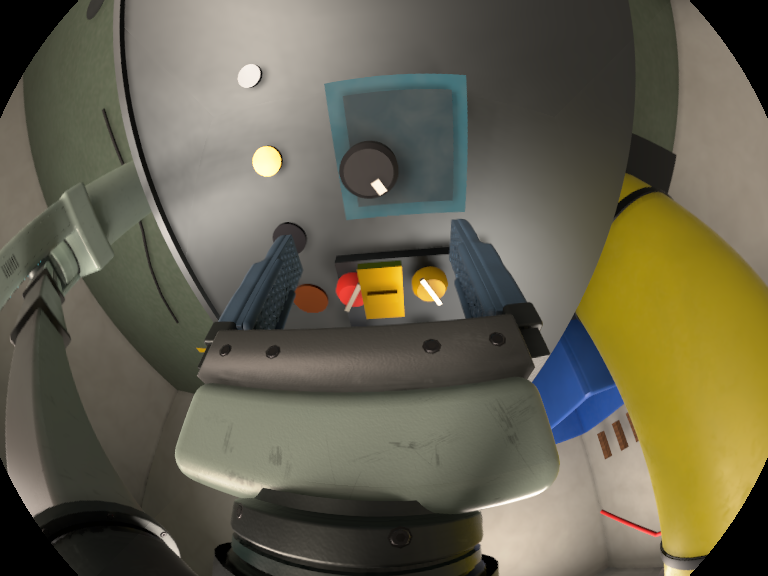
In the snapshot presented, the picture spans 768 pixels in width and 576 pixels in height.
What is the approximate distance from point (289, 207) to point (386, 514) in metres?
0.45

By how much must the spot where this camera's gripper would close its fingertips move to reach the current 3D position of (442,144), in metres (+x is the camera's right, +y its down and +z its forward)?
(0.075, -0.140, 0.104)

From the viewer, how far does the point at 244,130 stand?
30.8 centimetres

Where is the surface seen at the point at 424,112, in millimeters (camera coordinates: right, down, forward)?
(45, -194, 231)

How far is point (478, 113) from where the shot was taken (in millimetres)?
301

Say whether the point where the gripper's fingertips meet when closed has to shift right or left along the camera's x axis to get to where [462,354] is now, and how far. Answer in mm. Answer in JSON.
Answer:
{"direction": "right", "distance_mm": 27}

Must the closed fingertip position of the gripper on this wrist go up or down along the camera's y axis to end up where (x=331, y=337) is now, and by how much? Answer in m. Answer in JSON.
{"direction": "down", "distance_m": 0.039}

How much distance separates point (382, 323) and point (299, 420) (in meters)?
0.51

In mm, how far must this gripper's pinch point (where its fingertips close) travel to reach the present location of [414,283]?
301

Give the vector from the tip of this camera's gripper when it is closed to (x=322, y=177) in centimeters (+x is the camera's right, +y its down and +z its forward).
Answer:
(-9.1, -15.2, 22.1)

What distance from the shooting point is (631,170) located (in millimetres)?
640

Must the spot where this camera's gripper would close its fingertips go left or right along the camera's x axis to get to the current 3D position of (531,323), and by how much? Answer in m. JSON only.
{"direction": "right", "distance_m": 0.056}

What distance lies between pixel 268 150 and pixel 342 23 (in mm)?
230

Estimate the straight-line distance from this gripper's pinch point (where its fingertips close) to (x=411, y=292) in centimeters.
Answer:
35.2

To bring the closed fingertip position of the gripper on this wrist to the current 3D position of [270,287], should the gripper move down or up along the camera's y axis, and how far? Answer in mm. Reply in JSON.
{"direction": "down", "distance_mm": 26}

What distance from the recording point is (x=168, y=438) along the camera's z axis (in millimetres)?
2328

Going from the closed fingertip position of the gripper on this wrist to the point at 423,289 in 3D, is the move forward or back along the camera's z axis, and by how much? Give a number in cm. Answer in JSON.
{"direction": "forward", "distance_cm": 29.0}

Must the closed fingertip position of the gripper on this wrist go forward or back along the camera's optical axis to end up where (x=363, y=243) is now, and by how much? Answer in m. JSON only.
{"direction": "forward", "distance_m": 0.302}

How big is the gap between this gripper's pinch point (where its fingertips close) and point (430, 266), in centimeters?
31.8

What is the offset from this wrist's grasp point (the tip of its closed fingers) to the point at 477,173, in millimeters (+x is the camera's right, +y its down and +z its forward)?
(160, -161, 214)
